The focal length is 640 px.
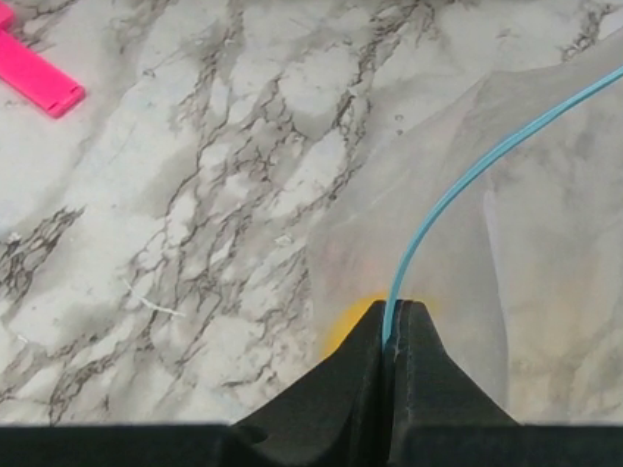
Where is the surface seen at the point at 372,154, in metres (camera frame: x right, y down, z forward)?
(0.042, -0.053, 0.426)

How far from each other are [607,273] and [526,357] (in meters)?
0.087

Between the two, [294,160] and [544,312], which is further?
[294,160]

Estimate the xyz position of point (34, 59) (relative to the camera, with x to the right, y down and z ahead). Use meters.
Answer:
(-0.168, -0.108, 0.427)

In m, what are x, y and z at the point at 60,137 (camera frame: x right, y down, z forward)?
(-0.147, -0.058, 0.413)

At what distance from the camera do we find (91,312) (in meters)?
0.372

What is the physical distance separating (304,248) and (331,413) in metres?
0.313

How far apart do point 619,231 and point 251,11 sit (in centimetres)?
30.2

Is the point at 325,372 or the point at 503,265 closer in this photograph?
the point at 325,372

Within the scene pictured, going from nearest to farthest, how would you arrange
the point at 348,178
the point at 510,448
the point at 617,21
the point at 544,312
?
the point at 510,448 → the point at 544,312 → the point at 348,178 → the point at 617,21

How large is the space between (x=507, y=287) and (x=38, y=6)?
1.167 feet

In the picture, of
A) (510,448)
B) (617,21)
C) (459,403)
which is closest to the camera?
(510,448)

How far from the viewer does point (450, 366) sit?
0.099 m

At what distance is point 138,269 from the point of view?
383mm

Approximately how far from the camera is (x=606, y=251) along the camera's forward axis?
0.409 meters

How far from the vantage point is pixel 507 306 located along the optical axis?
389mm

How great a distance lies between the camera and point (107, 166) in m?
0.407

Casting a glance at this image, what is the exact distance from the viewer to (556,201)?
0.422 meters

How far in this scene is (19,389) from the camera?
354 millimetres

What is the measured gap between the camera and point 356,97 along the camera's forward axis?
0.442 m

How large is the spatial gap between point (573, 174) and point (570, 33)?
132mm

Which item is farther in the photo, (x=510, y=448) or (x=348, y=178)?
(x=348, y=178)

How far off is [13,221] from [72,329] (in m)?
0.074
